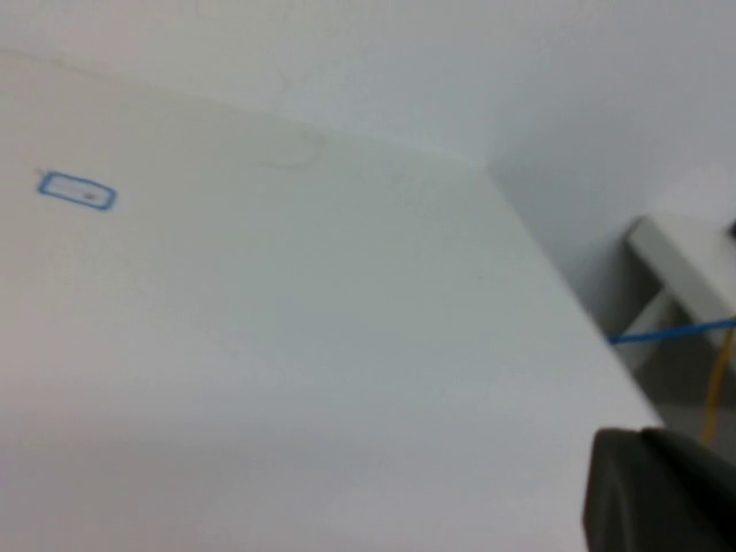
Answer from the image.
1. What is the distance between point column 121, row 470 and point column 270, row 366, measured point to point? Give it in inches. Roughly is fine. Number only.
4
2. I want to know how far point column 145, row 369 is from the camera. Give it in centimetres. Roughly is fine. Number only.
30
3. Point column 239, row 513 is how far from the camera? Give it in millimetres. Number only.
271
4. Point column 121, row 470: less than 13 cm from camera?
Nope
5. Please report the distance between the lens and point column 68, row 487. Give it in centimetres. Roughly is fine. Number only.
25
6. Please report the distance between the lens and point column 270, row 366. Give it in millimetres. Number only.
334
